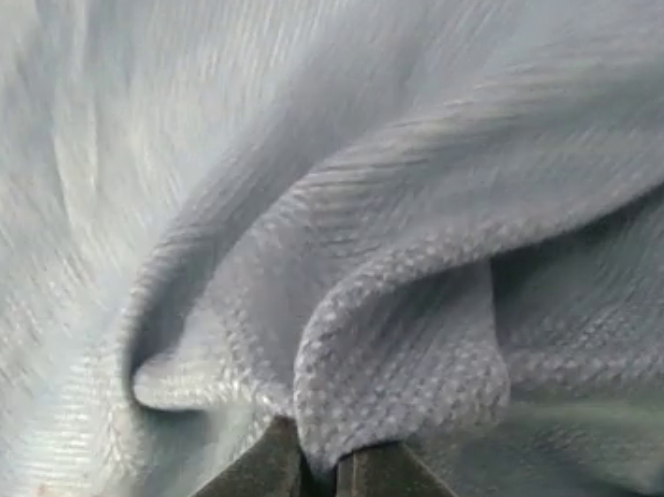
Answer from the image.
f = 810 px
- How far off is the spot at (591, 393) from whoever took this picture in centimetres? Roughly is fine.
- 17 centimetres
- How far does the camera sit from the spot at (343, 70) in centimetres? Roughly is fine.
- 21 centimetres
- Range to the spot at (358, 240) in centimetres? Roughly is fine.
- 15 centimetres
